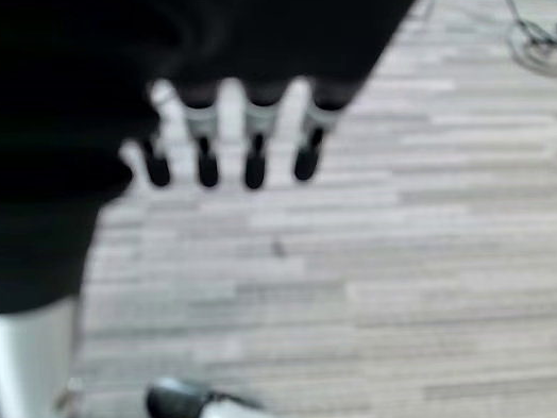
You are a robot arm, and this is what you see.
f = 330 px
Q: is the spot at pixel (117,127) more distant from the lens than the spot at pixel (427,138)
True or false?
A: False.
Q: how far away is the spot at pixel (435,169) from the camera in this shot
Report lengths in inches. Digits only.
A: 33.3
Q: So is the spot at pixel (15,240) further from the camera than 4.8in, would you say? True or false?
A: False.
